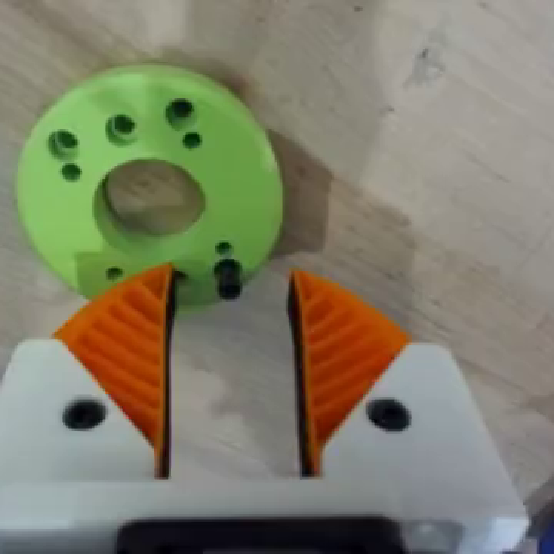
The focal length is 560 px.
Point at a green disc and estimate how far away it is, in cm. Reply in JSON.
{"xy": [148, 113], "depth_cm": 17.0}
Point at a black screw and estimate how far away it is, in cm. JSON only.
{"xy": [83, 414], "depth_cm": 12.1}
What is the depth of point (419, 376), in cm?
12.5
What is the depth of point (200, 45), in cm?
17.8
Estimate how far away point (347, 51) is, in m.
0.180
